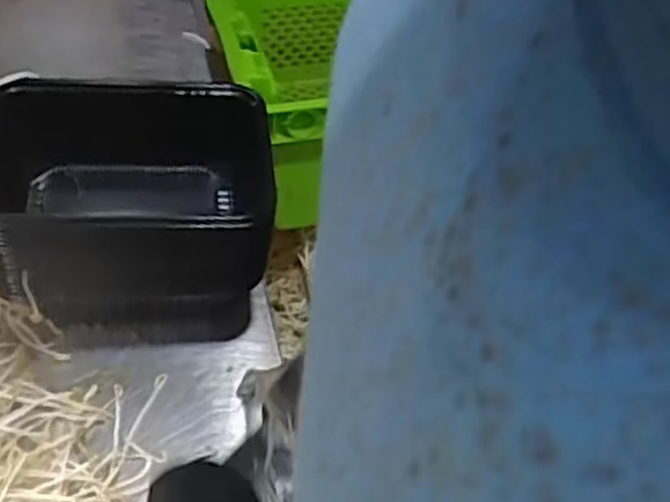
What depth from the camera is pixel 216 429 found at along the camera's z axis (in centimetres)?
52.5

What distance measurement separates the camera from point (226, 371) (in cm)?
55.5

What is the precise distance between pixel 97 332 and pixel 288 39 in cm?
71.6

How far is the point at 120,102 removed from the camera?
1.716 feet

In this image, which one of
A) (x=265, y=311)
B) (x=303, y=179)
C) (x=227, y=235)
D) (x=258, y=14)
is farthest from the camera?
(x=258, y=14)

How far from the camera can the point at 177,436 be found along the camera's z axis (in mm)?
520

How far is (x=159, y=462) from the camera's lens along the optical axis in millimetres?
505

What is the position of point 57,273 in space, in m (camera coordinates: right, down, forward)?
(-0.175, 0.014, 0.484)

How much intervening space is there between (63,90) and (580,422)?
0.453m

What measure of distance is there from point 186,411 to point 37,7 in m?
0.495

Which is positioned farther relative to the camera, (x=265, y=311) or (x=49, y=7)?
(x=49, y=7)

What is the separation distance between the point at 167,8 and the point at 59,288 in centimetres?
43.6

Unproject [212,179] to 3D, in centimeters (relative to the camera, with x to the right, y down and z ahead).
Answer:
(-8.9, -5.1, 56.2)

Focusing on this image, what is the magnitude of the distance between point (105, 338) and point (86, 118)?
158 millimetres

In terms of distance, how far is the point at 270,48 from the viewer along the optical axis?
1.165 m

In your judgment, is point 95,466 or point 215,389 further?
point 215,389

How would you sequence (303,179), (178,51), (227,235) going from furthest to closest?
(303,179) → (178,51) → (227,235)

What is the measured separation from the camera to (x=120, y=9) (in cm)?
81.2

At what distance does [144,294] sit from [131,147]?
10.5 centimetres

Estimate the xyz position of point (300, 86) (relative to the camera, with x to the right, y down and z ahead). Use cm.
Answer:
(-5.4, -25.6, 121.1)

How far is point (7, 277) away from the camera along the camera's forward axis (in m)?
0.476

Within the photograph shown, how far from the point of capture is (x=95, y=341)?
0.561 m

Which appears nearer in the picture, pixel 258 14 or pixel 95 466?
pixel 95 466
